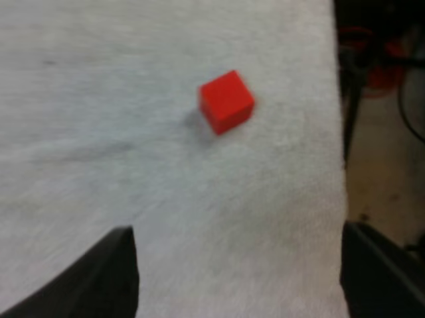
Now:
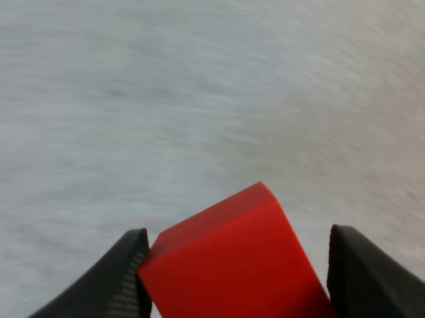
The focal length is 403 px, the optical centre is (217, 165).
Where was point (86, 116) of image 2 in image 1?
[3, 85]
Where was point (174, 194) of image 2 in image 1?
[84, 133]
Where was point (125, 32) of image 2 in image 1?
[28, 21]
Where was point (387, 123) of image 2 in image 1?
[239, 57]
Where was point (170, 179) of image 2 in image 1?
[79, 122]
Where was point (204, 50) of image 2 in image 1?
[92, 25]
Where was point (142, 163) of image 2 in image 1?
[54, 113]
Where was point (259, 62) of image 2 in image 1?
[137, 28]
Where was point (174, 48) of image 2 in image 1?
[68, 26]
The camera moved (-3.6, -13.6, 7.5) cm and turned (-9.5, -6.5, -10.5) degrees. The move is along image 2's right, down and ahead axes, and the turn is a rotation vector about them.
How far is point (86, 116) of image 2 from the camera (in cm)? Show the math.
Match in image 1: (3, 85)
Lens distortion: small
With the camera's turn undone = (3, 85) rotated by (9.5, 6.5, 10.5) degrees = (72, -16)
Disparity in y = -16 − 116 = -132 px
Pixels from centre = -16 − 165 = -181 px
Depth = (focal length × move down − pixels from centre × move ahead) ÷ disparity = (403 × (-13.6) − (-181) × 7.5) ÷ (-132) = (-5480.8 − (-1357.5)) ÷ (-132) = -4123.3 ÷ (-132) = 31.2 cm
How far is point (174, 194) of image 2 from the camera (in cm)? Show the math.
Match in image 1: (84, 133)
Lens distortion: small
With the camera's turn undone = (84, 133) rotated by (9.5, 6.5, 10.5) degrees = (144, 47)
Disparity in y = 47 − 194 = -147 px
Pixels from centre = 47 − 165 = -118 px
Depth = (focal length × move down − pixels from centre × move ahead) ÷ disparity = (403 × (-13.6) − (-118) × 7.5) ÷ (-147) = (-5480.8 − (-885)) ÷ (-147) = -4595.8 ÷ (-147) = 31.3 cm
